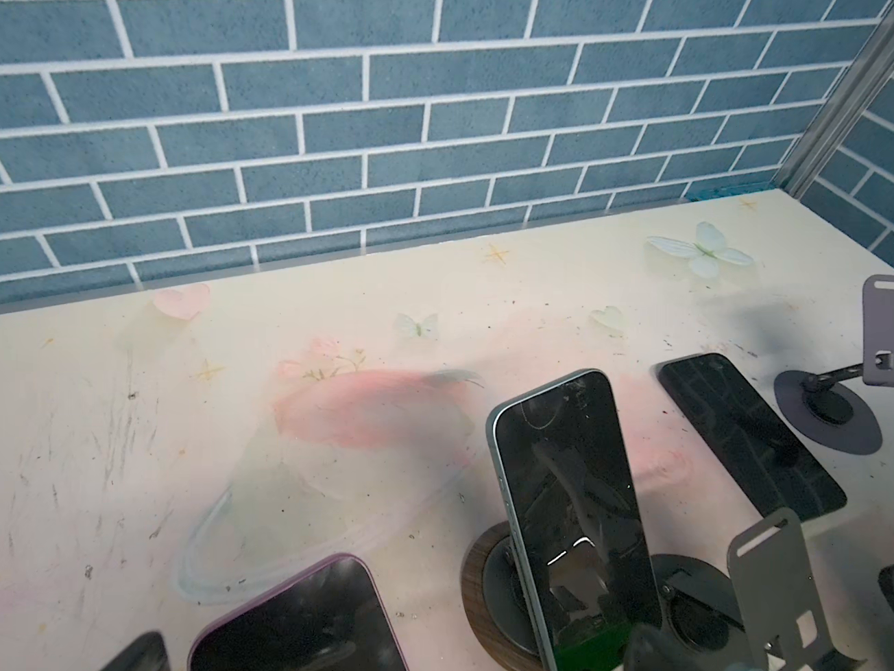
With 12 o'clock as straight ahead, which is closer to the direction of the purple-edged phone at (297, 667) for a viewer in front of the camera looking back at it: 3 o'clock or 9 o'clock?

3 o'clock

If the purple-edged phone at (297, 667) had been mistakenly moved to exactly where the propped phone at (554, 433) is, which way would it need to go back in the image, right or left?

Left

